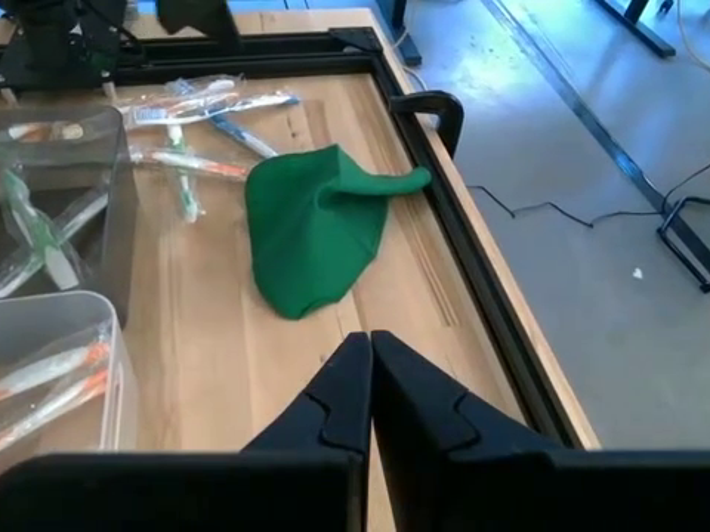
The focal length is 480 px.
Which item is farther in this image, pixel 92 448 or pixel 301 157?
pixel 301 157

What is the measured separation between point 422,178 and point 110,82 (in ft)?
1.215

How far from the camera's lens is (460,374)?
1.164ft

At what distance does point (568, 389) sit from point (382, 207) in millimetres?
214

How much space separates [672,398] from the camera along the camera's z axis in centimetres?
137.1

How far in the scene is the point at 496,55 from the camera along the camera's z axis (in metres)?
2.650

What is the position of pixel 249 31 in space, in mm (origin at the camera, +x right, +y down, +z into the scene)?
(-145, -320, 643)

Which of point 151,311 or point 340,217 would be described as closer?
point 151,311

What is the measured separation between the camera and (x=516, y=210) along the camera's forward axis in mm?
1821

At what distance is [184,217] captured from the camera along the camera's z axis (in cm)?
42.4

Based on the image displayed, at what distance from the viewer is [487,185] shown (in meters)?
1.902

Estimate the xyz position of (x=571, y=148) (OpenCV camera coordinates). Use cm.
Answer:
(94.2, -51.3, 212.9)

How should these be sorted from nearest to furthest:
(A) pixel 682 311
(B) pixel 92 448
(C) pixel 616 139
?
(B) pixel 92 448 → (A) pixel 682 311 → (C) pixel 616 139

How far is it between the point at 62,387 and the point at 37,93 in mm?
410

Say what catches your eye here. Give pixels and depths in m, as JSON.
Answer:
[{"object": "green cloth", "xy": [314, 222], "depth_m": 0.372}]

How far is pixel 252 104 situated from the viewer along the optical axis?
1.765 feet

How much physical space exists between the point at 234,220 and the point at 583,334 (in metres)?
1.342

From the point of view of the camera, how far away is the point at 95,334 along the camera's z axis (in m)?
0.273
